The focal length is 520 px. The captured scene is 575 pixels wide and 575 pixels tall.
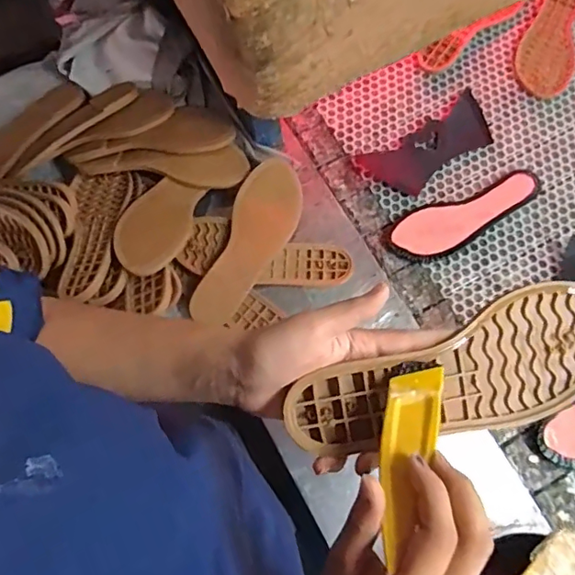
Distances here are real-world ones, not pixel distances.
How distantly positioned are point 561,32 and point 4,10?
1019 millimetres

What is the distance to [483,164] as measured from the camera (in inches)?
30.26

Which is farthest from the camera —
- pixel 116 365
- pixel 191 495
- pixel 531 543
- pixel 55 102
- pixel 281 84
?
pixel 55 102

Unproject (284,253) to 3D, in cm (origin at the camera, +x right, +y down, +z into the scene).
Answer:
(-0.4, -4.6, 69.9)

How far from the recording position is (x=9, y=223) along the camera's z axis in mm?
640

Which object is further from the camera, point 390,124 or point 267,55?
point 390,124

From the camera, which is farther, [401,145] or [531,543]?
[401,145]

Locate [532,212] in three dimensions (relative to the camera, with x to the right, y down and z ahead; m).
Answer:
(0.350, -0.107, 0.743)

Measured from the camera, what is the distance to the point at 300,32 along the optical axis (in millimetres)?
552

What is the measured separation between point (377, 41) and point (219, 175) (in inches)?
10.32

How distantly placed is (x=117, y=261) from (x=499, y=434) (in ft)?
1.726

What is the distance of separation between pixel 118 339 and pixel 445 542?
0.777 ft

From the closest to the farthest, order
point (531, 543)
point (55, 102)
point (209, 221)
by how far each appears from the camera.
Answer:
point (531, 543) < point (209, 221) < point (55, 102)

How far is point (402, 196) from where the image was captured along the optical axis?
758 mm

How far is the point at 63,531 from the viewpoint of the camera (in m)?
0.202

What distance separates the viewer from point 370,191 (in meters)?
0.765

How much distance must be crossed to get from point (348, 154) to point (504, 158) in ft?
0.756

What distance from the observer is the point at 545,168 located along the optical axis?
762 mm

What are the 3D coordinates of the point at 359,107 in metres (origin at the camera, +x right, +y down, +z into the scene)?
(0.111, -0.276, 0.798)

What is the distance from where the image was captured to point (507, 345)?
1.182ft

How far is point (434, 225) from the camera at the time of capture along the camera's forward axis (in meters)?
0.739

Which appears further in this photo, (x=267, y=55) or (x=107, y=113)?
(x=107, y=113)

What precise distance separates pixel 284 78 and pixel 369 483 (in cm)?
47.9
